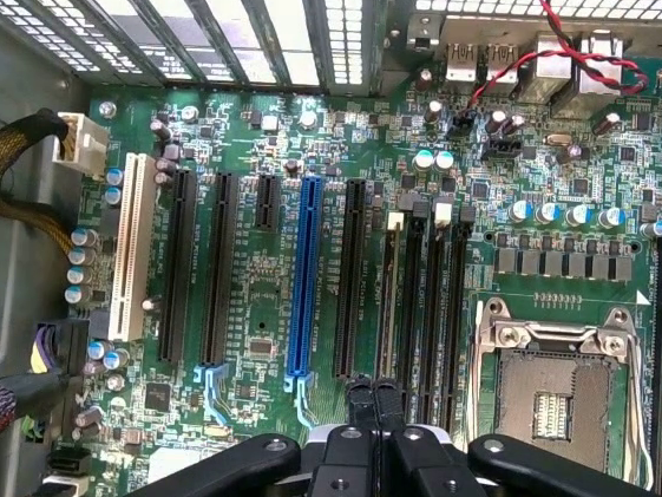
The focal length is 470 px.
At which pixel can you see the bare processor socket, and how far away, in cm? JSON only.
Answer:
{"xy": [554, 391], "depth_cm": 20.4}

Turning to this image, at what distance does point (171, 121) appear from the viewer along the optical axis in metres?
0.229

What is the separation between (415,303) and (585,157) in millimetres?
104

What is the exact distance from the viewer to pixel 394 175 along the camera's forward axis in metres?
0.220

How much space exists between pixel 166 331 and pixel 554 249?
182 millimetres

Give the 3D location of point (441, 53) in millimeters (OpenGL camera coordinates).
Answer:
(51, 89, -214)

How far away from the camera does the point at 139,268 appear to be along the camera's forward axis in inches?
8.43

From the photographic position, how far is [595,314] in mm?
208

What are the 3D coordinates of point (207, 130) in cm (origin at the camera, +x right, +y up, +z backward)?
(-6.0, 5.7, -22.7)

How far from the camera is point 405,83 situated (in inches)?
8.81

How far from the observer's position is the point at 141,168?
8.36 inches

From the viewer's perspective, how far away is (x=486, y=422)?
20.5 centimetres

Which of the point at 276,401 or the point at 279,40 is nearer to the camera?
the point at 279,40

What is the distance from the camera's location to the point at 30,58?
20.2 centimetres

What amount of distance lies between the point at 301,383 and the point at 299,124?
120 millimetres

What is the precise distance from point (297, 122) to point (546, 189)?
0.121 m

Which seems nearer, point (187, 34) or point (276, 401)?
point (187, 34)

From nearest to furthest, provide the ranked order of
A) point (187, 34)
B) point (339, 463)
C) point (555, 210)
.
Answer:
point (339, 463) < point (187, 34) < point (555, 210)
